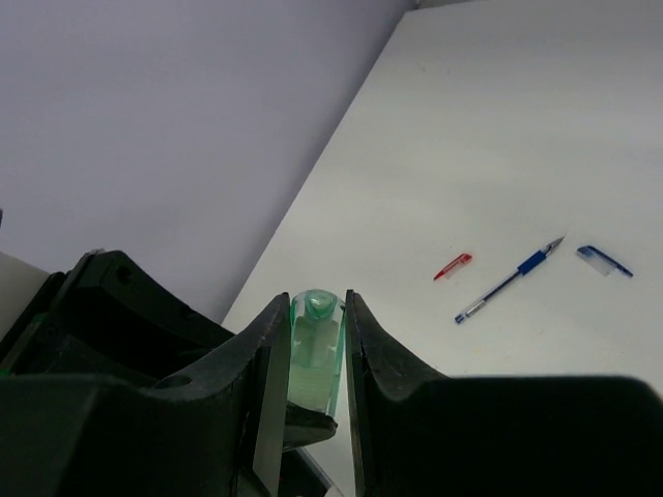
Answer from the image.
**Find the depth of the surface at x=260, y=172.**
28.0 in, roughly.

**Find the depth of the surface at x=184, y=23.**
22.5 in, roughly.

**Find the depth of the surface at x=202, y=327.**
7.3 in, roughly.

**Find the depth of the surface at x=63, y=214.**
22.2 in, roughly.

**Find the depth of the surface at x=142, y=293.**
6.6 in, roughly.

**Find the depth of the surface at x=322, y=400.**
7.1 in, roughly.

